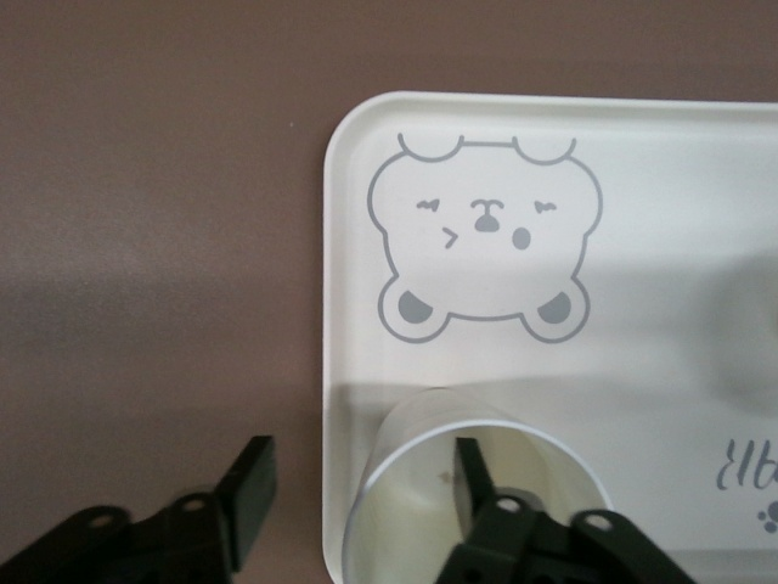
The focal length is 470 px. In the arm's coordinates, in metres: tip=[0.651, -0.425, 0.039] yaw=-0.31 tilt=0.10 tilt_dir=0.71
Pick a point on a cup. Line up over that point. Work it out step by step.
Cup: pixel (404, 532)
Going straight down, the gripper lands at: (363, 475)
Error right in the image ≈ 0.017 m
Error up in the image ≈ -0.036 m
Image right, in the arm's axes = (cos(yaw), sin(yaw)) = (cos(-0.31), sin(-0.31)) = (0.952, -0.305)
Image up, in the arm's axes = (-sin(yaw), cos(yaw)) = (0.305, 0.952)
Move = error right × image right + error up × image up = 0.017 × (0.952, -0.305) + (-0.036) × (0.305, 0.952) = (0.005, -0.039) m
New position = tip + move = (0.651, -0.425) + (0.005, -0.039) = (0.656, -0.464) m
Length of the move = √(0.005² + (-0.039)²) = 0.039 m
Lined up already (within 0.02 m)? 0.039 ≥ 0.02, so no
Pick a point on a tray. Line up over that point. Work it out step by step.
Tray: pixel (554, 258)
Going straight down, the gripper lands at: (363, 475)
Error right in the image ≈ 0.085 m
Error up in the image ≈ 0.079 m
Image right, in the arm's axes = (cos(yaw), sin(yaw)) = (cos(-0.31), sin(-0.31)) = (0.952, -0.305)
Image up, in the arm's axes = (-sin(yaw), cos(yaw)) = (0.305, 0.952)
Move = error right × image right + error up × image up = 0.085 × (0.952, -0.305) + 0.079 × (0.305, 0.952) = (0.105, 0.049) m
New position = tip + move = (0.651, -0.425) + (0.105, 0.049) = (0.756, -0.376) m
Length of the move = √(0.105² + 0.049²) = 0.116 m
Lined up already (within 0.02 m)? 0.116 ≥ 0.02, so no
